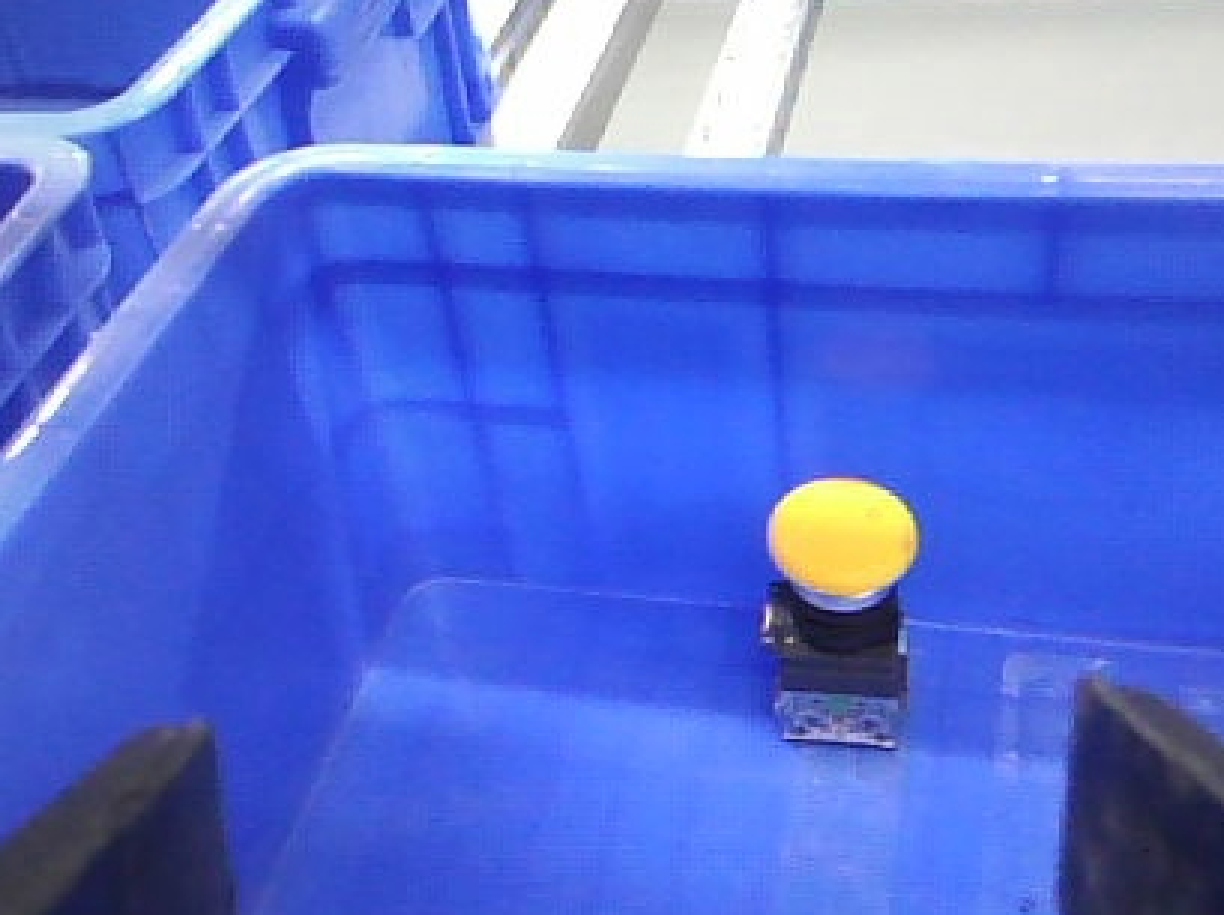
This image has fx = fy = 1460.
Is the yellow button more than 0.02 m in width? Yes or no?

yes

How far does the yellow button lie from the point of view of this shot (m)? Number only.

0.364

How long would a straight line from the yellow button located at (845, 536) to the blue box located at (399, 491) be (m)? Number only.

0.144

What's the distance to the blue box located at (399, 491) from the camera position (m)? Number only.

0.439

